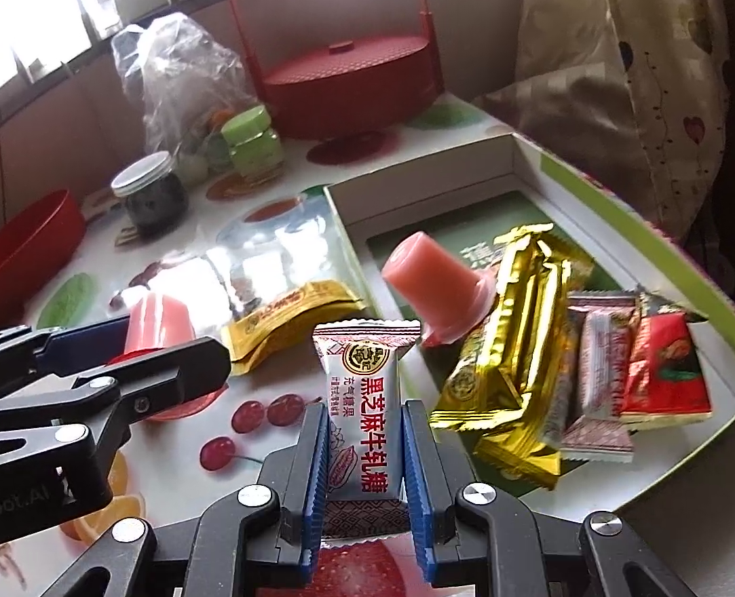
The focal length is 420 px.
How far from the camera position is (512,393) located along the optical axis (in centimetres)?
14.9

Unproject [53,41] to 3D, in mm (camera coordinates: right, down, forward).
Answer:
(-495, -413, 424)

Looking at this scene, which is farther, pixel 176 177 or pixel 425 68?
pixel 425 68

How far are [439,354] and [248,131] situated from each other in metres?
0.298

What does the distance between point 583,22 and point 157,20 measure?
643mm

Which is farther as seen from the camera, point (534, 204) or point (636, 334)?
point (534, 204)

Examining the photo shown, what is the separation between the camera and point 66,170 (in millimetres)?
537

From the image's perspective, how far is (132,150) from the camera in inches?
22.04

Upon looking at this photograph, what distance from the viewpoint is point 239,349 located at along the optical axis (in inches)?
8.68

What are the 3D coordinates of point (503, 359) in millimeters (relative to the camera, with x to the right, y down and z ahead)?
(54, 24, 159)

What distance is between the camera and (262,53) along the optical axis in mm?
528

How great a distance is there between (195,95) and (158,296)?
0.368 meters

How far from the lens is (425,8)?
1.382 feet

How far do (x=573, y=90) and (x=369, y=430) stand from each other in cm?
60.6

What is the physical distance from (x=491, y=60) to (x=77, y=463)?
0.775m

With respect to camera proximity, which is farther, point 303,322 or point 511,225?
point 511,225

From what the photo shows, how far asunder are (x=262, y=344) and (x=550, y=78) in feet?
1.930

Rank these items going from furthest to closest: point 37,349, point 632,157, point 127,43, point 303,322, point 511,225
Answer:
point 632,157 → point 127,43 → point 511,225 → point 303,322 → point 37,349

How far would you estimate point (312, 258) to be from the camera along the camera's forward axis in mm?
283

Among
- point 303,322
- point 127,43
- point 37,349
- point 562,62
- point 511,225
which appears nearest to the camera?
point 37,349

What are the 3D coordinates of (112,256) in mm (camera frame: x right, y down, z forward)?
(-261, -44, 369)

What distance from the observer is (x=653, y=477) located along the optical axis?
0.129m

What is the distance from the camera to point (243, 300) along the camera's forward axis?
269 millimetres
